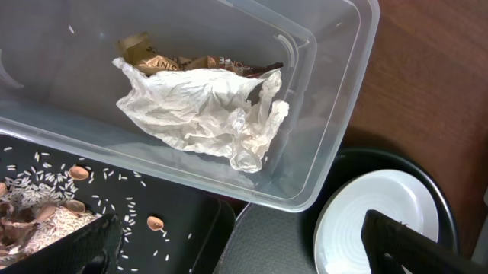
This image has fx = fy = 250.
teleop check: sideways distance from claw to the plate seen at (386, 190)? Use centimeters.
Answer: right by 19.3
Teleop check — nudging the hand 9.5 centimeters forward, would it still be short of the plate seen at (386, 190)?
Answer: yes
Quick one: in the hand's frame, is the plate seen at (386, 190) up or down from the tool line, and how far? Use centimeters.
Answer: down by 14.0
